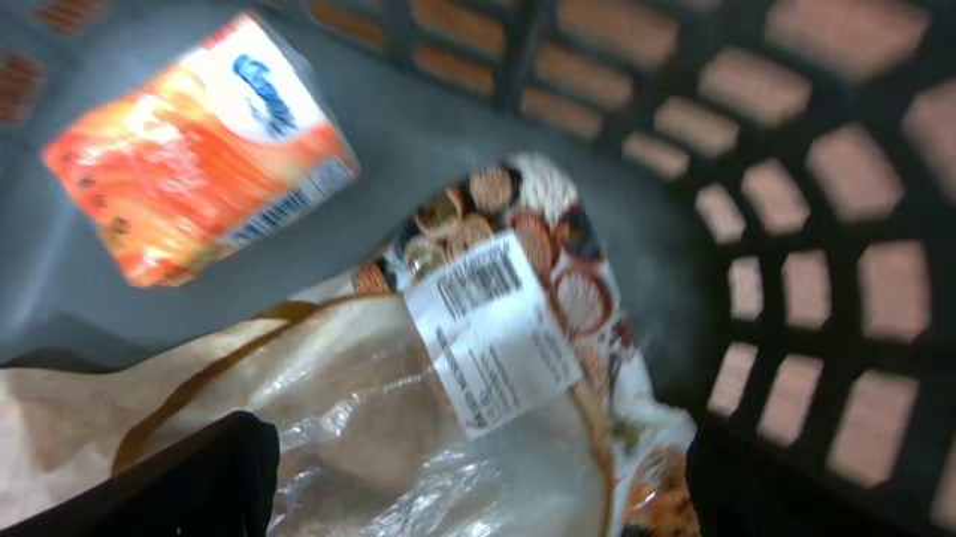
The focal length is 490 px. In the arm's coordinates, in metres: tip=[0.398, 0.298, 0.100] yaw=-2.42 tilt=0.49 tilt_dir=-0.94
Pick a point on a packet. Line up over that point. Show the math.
Packet: at (200, 161)
Going straight down, the gripper lands at: (468, 388)
Error right in the picture ≈ -0.080 m
Error up in the picture ≈ 0.066 m
Picture right, in the arm's axes = (cos(yaw), sin(yaw)) = (cos(-2.42), sin(-2.42)) = (-0.751, -0.661)
Picture up, in the arm's axes = (-sin(yaw), cos(yaw)) = (0.661, -0.751)
Move = error right × picture right + error up × picture up = -0.080 × (-0.751, -0.661) + 0.066 × (0.661, -0.751) = (0.104, 0.003) m
New position = tip + move = (0.398, 0.298) + (0.104, 0.003) = (0.502, 0.301) m
Distance to move = √(0.104² + 0.003²) = 0.104 m
Lined up already (within 0.02 m)? 0.104 ≥ 0.02, so no
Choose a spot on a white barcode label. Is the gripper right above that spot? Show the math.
White barcode label: at (330, 176)
Going straight down, the gripper lands at: (468, 388)
Error right in the picture ≈ -0.045 m
Error up in the picture ≈ 0.067 m
Picture right, in the arm's axes = (cos(yaw), sin(yaw)) = (cos(-2.42), sin(-2.42)) = (-0.751, -0.661)
Picture up, in the arm's axes = (-sin(yaw), cos(yaw)) = (0.661, -0.751)
Move = error right × picture right + error up × picture up = -0.045 × (-0.751, -0.661) + 0.067 × (0.661, -0.751) = (0.078, -0.021) m
New position = tip + move = (0.398, 0.298) + (0.078, -0.021) = (0.476, 0.277) m
Distance to move = √(0.078² + (-0.021)²) = 0.081 m
Lined up (within 0.02 m)? 0.081 ≥ 0.02, so no
